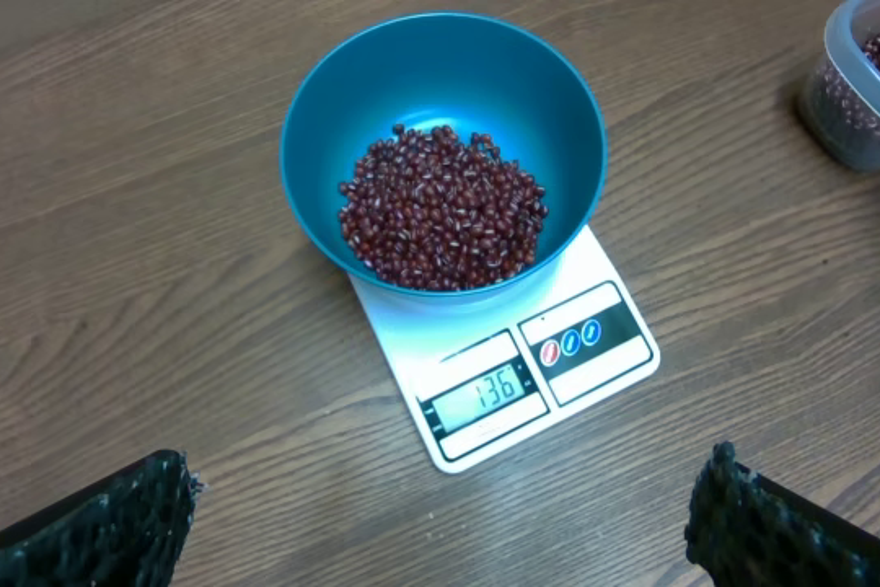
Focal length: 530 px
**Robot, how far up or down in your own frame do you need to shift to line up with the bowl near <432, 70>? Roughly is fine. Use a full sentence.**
For the arm to point straight at the bowl near <432, 70>, its up/down shift in the gripper's own frame is 5 cm up.

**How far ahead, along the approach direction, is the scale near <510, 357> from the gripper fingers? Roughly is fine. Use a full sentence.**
The approach-axis offset between the TCP and the scale is 20 cm.

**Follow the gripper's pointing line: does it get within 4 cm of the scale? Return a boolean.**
False

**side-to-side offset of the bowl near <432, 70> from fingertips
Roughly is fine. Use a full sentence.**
The side offset from the fingertips to the bowl near <432, 70> works out to 1 cm left.

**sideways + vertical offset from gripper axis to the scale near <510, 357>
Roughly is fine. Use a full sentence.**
Aligning the claw with the scale near <510, 357> in gripper coordinates takes 4 cm right and 10 cm down.

